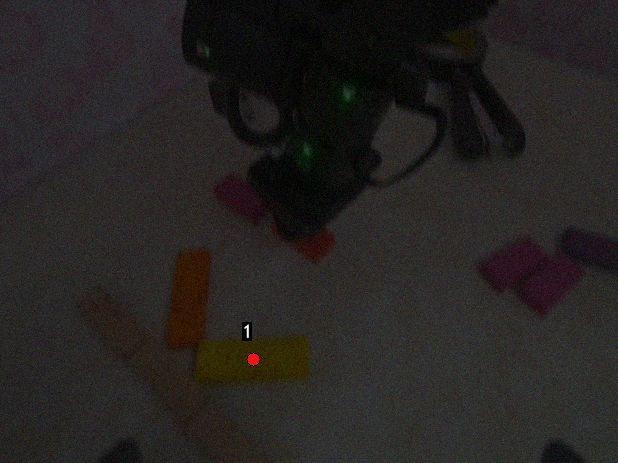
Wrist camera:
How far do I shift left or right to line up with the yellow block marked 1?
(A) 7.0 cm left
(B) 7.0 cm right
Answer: A
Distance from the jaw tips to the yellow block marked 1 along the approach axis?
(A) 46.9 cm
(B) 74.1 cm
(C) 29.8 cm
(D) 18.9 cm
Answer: D
